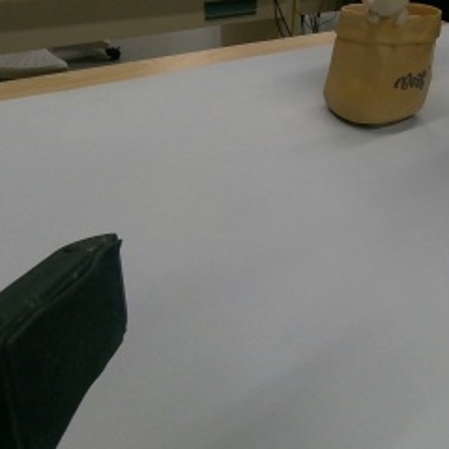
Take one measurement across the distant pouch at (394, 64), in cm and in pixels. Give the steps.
Physical size ≈ 7.7 cm
Edges: (332, 52), (431, 72)
Size in the image = √((431 − 332)² + (72 − 52)²) = 101 px
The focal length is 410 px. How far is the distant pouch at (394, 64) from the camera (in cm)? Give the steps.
Depth = focal length × physical size ÷ size in the image = 410 × 7.7 ÷ 101 = 31.3 cm
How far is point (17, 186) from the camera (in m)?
0.247
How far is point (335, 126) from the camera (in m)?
0.327
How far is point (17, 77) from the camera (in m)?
1.635
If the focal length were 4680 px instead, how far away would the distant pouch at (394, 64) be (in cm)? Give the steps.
Depth = focal length × physical size ÷ size in the image = 4680 × 7.7 ÷ 101 = 356.8 cm
